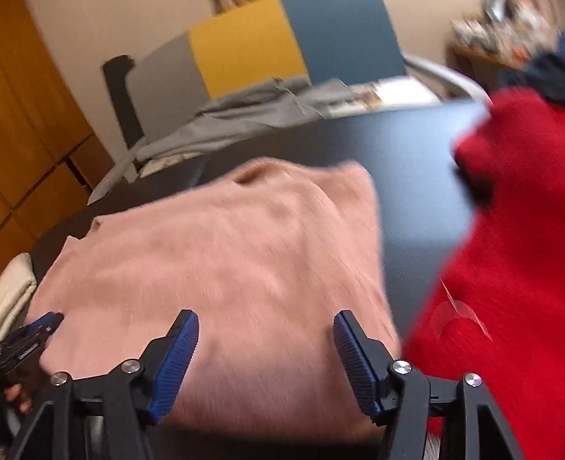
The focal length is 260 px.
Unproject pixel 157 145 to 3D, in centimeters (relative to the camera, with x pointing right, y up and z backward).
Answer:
(-47.5, 33.2, -88.8)

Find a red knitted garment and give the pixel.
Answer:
(521, 243)

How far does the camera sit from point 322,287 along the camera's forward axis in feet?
0.536

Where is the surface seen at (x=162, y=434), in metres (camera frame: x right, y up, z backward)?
(-0.095, -0.166, -0.149)

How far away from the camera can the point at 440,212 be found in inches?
8.96

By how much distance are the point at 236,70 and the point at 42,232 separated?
43.78 inches

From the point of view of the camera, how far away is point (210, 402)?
0.134m

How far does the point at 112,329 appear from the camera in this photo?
20.2 cm

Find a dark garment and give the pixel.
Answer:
[554,76]

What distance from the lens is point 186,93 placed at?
891 mm

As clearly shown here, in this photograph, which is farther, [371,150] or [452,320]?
[371,150]

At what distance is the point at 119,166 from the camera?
0.853 meters

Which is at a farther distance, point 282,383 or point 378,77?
point 378,77

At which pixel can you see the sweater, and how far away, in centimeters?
(222, 252), 21.8 centimeters

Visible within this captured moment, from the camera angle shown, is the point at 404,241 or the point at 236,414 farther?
the point at 404,241

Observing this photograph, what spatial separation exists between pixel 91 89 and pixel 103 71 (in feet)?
0.850

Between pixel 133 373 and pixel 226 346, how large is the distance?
0.324 ft

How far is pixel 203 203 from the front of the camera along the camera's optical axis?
282 millimetres

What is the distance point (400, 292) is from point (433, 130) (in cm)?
28.5

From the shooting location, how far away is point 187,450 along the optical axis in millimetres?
137
